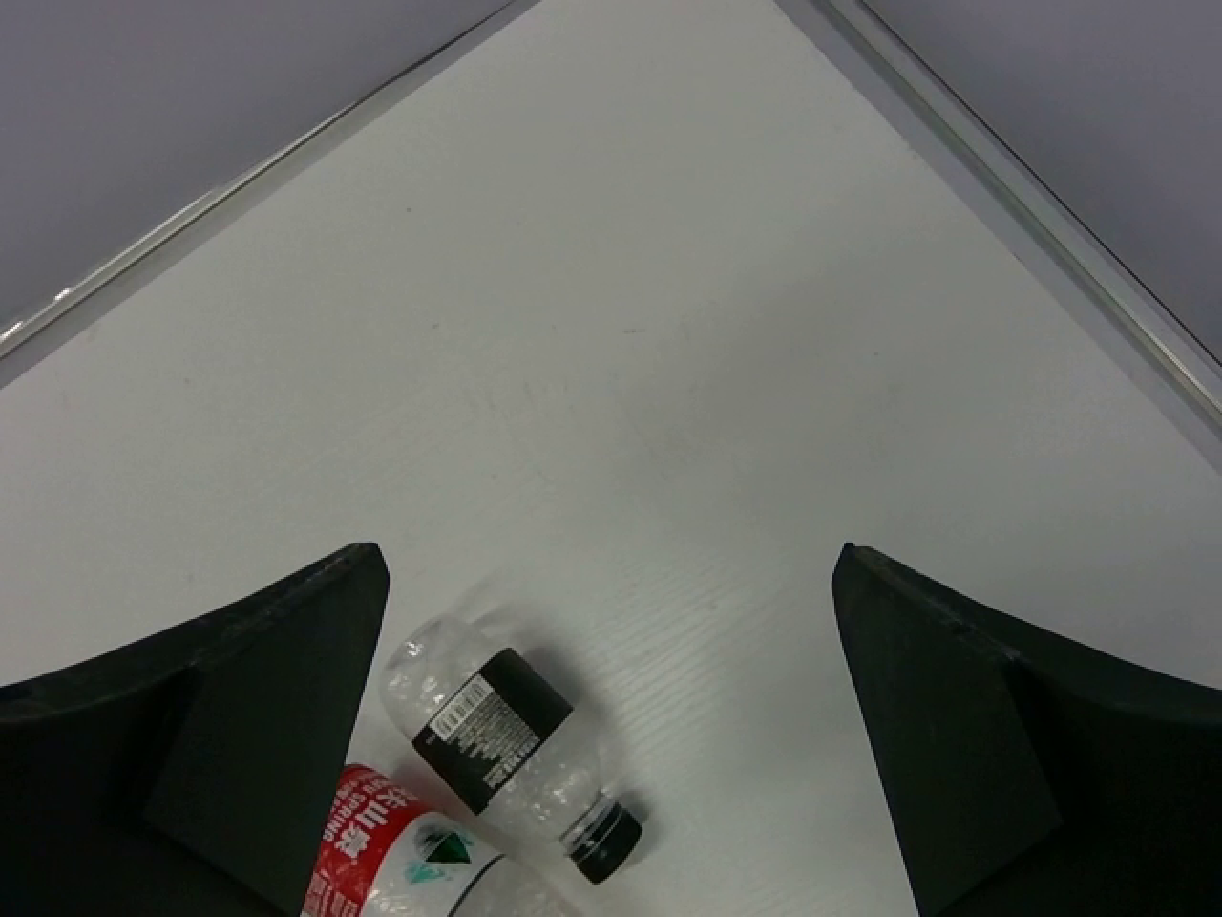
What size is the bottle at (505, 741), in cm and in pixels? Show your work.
Real span: about 13.4 cm
Edges: (399, 646), (629, 851)
Span in the image = sqrt((629 - 399)^2 + (851 - 646)^2) = 308 px
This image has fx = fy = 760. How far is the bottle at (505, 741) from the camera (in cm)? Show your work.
Depth = focal length * real span / span in the image = 760 * 13.4 / 308 = 33.1 cm
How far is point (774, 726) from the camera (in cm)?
34.1
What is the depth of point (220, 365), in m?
0.483
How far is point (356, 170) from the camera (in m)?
0.493
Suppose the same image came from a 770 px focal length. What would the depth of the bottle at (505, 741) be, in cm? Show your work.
Depth = focal length * real span / span in the image = 770 * 13.4 / 308 = 33.5 cm
